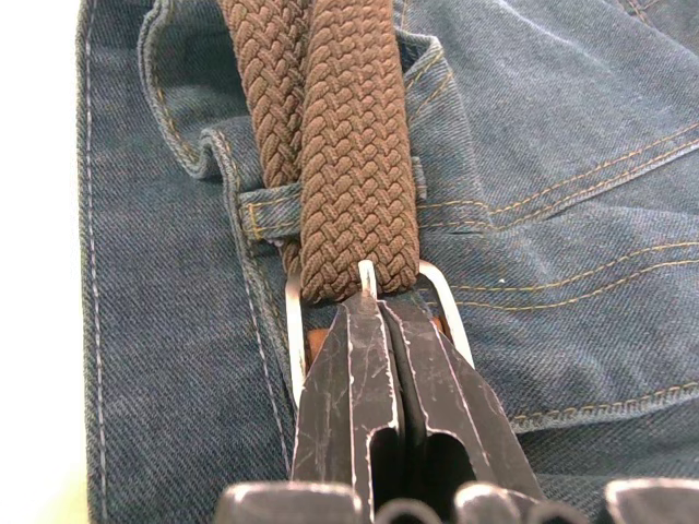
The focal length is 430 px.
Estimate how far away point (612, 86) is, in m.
0.164
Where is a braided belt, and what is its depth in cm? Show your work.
Pixel: (319, 64)
Edge pixels: (260, 153), (407, 132)
Size in the image = sqrt((407 - 260)^2 + (153 - 132)^2) = 148 px
Physical size ≈ 3.7 cm
Distance = focal length * physical size / size in the image = 430 * 3.7 / 148 = 10.8 cm
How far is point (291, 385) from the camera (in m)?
0.099
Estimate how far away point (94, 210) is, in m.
0.116
